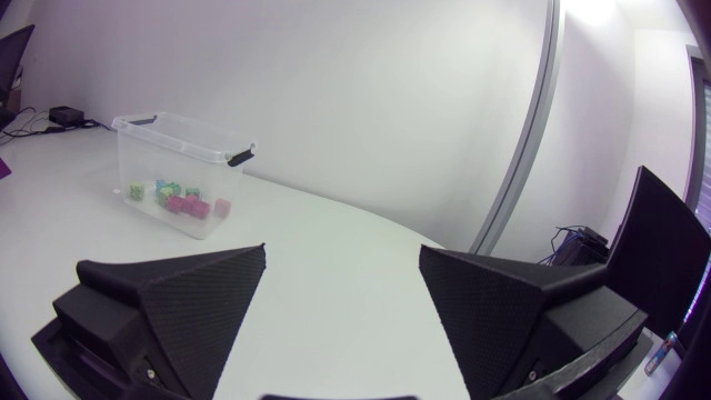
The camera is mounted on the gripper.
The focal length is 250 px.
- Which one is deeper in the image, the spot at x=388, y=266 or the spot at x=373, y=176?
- The spot at x=373, y=176 lies farther out.
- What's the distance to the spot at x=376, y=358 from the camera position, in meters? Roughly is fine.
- The depth is 0.29 meters.
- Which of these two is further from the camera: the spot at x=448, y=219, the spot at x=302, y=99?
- The spot at x=448, y=219 sits farther back.
